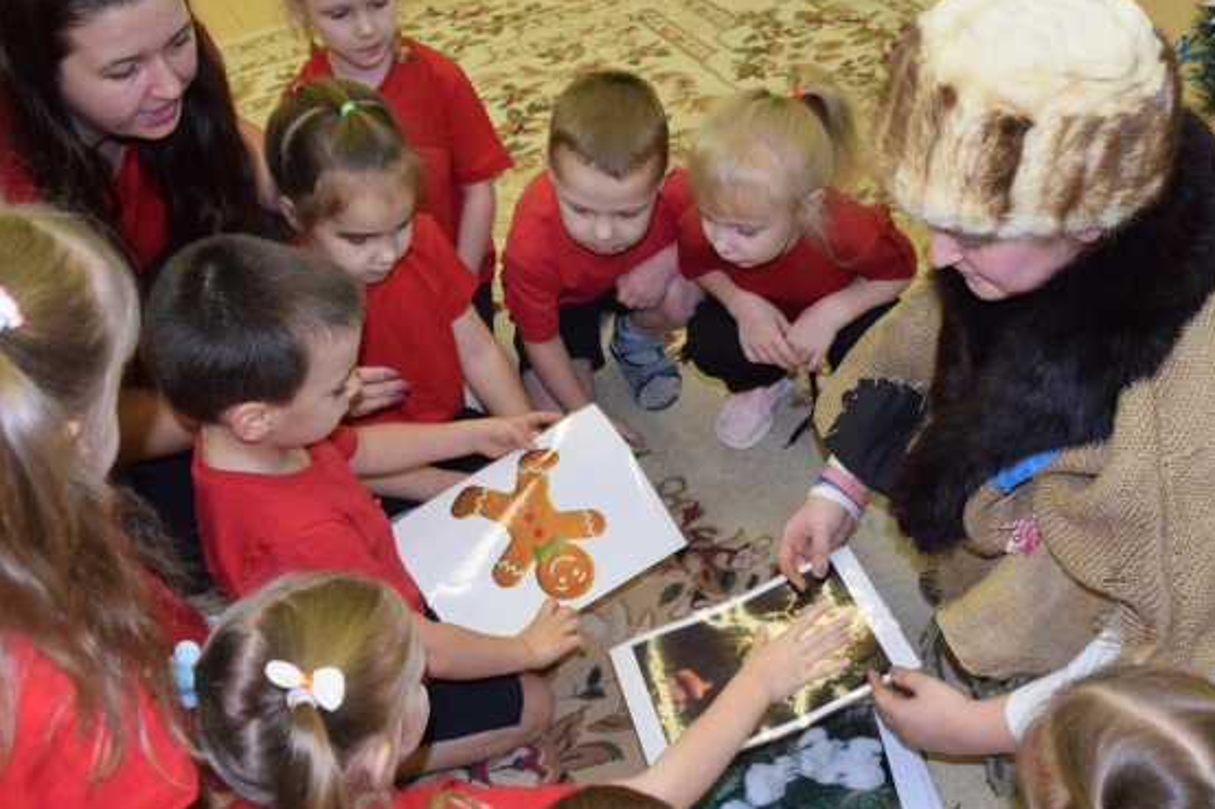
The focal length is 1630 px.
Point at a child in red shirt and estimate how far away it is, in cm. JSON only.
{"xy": [308, 470], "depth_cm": 177.8}
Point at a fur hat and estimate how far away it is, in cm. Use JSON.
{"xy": [1029, 110], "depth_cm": 137.8}
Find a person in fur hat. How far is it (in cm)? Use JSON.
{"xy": [1161, 386], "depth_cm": 149.9}
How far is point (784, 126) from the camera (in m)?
2.116
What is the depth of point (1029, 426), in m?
1.542
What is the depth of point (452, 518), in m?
2.071
